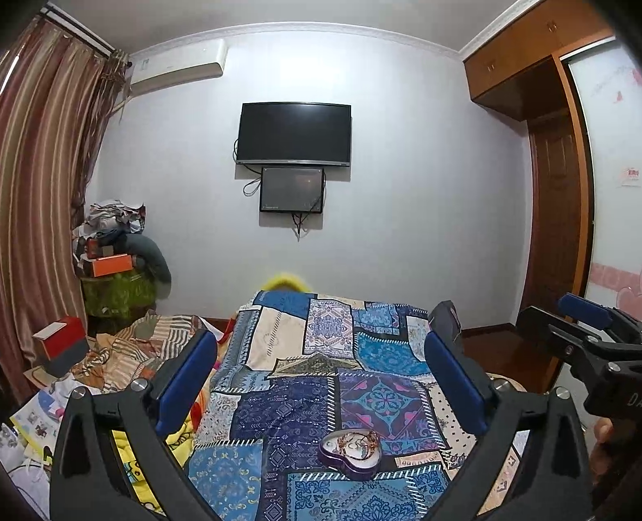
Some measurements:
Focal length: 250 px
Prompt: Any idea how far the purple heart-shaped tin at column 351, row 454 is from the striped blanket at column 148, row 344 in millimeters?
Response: 989

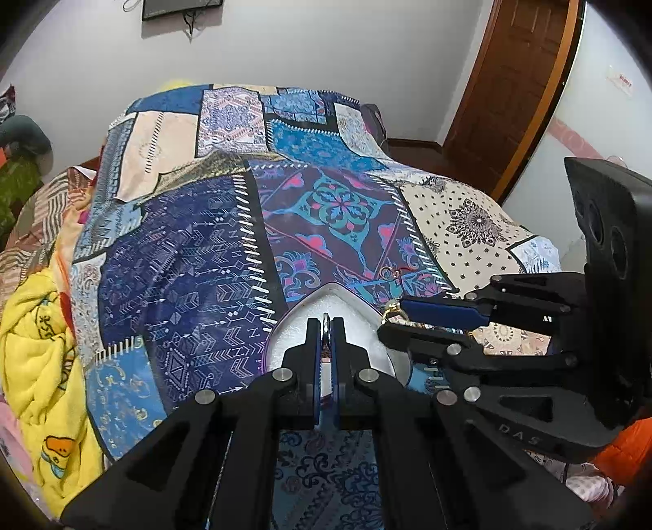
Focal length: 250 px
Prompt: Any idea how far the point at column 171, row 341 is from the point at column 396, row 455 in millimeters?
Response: 194

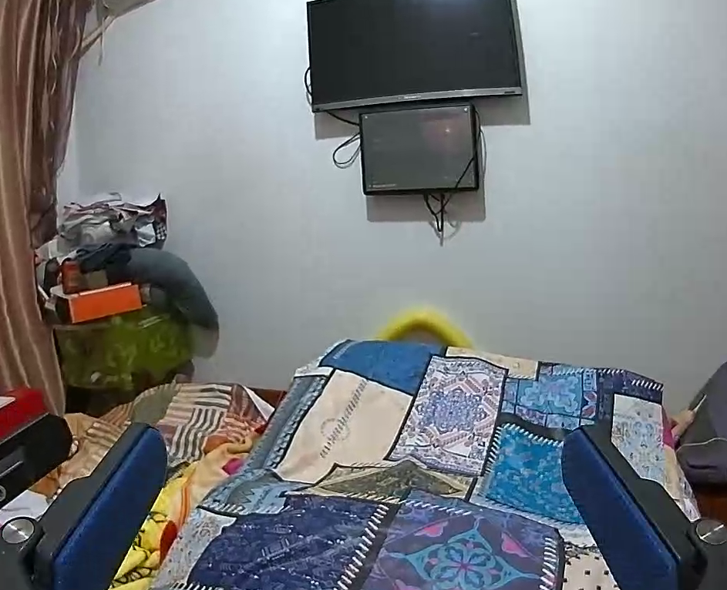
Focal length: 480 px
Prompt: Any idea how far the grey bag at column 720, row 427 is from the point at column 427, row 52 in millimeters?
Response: 1587

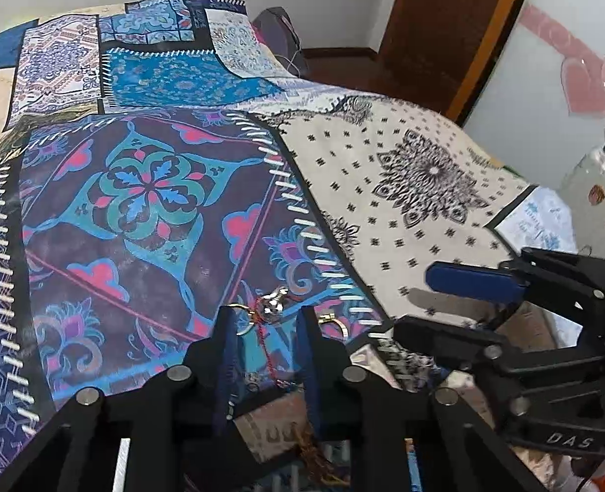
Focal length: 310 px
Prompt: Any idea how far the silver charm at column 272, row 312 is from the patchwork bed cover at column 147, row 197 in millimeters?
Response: 103

